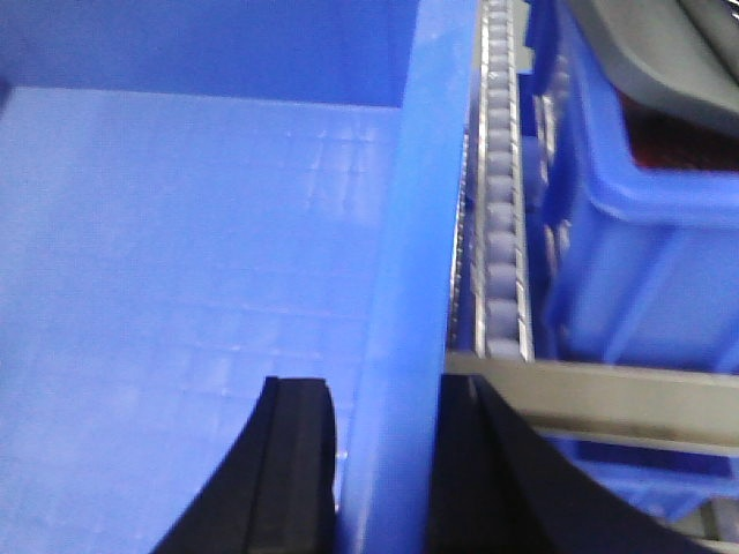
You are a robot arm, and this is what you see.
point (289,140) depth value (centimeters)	32.9
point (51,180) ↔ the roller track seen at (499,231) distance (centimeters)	33.5
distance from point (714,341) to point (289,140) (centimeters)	27.6
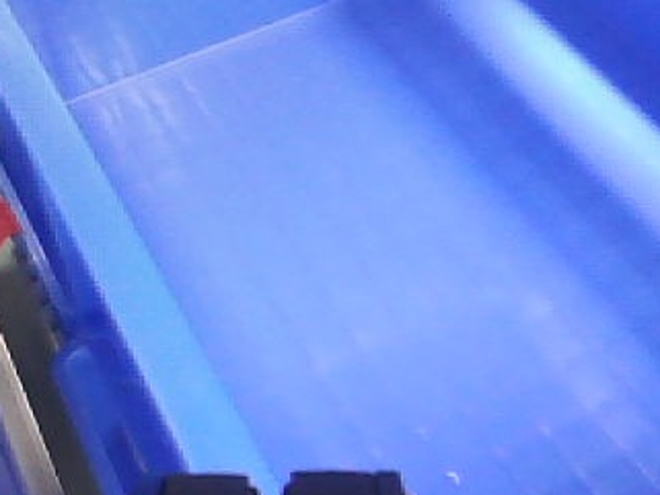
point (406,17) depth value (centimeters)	56.9
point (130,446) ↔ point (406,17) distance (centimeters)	36.9
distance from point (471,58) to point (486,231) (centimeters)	12.2
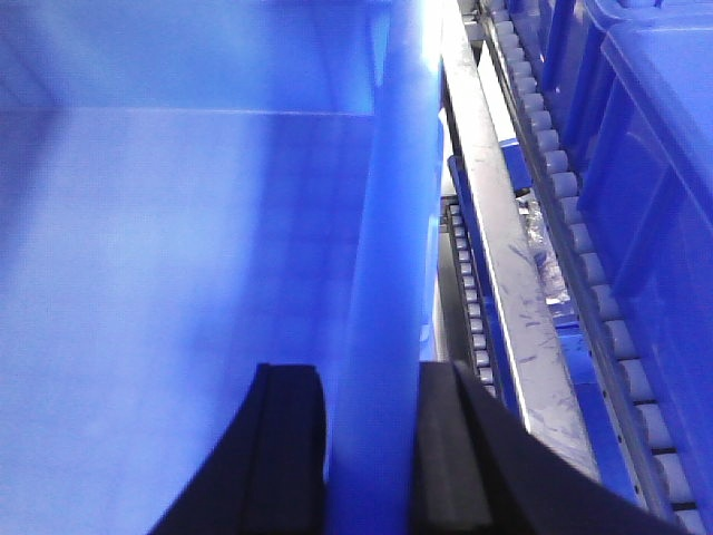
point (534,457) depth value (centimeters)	7.9
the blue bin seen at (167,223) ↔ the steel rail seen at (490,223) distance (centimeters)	28.5
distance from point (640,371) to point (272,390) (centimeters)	39.1
